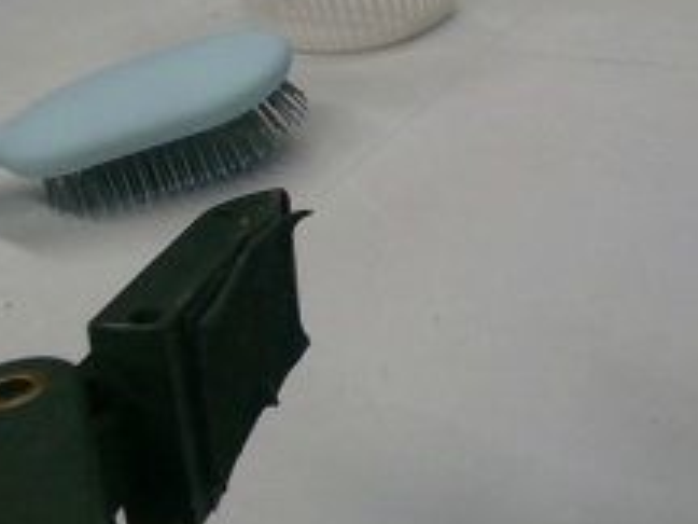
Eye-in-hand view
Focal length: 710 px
Q: What's nearer the camera in this picture, the spot at (525, 318) or the hairbrush near (101, 127)?
A: spot at (525, 318)
Q: Does the spot at (308, 279) appear closer to the camera than the spot at (651, 1) in this picture?
A: yes
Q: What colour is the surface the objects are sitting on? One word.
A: White
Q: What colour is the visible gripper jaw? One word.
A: Black
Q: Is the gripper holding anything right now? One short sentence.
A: No, the gripper isn't holding anything.
Q: Camera-to-spot at (599, 451) range? Answer in mm. Just the number.
A: 158
Q: how far away is the spot at (347, 347) from the camera in this shot
Answer in mm. Just the number.
A: 204
